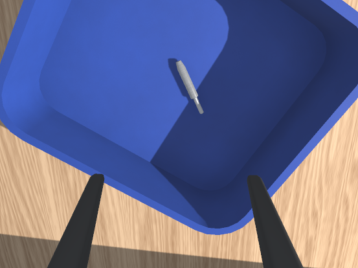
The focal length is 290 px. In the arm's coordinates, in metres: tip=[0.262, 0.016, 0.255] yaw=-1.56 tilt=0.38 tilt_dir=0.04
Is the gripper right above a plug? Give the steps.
Plug: pixel (188, 84)
Where the gripper would land: (177, 91)
Gap right in the picture ~ 0.010 m
Gap up in the picture ~ 0.009 m
Picture right, in the arm's axes = (cos(yaw), sin(yaw)) = (cos(-1.56), sin(-1.56)) = (0.011, -1.000)
Picture up, in the arm's axes = (-sin(yaw), cos(yaw)) = (1.000, 0.011)
Move = gap right * picture right + gap up * picture up = 0.010 * (0.011, -1.000) + 0.009 * (1.000, 0.011) = (0.009, -0.010) m
Target = tip + move = (0.262, 0.016) + (0.009, -0.010) = (0.271, 0.006) m
Distance to move = sqrt(0.009**2 + (-0.010)**2) = 0.013 m
Lined up (within 0.02 m)? 0.013 < 0.02, so yes
